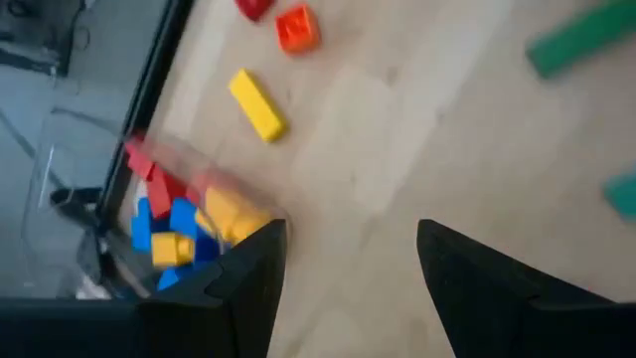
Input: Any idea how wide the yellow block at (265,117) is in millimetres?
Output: The yellow block at (265,117): about 27 millimetres.
